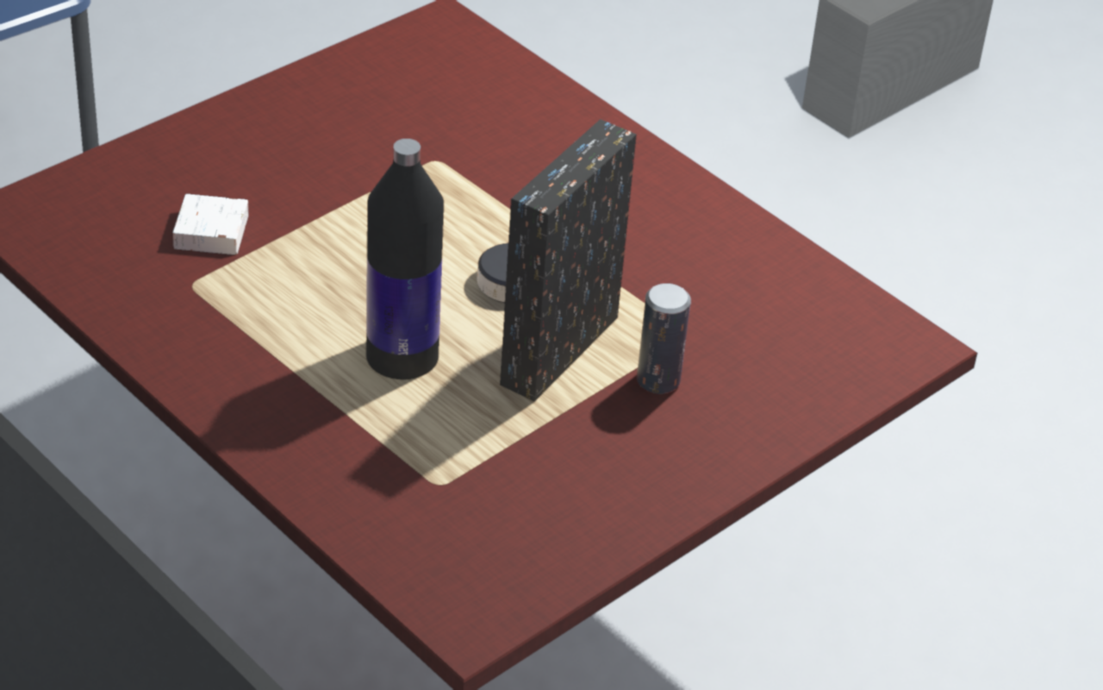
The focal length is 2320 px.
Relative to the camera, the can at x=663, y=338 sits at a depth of 2.71 m.
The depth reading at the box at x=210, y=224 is 2.92 m.
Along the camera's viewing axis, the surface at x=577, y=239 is 2.66 m out.
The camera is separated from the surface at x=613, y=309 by 2.85 m.
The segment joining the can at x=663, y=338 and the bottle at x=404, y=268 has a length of 0.31 m.
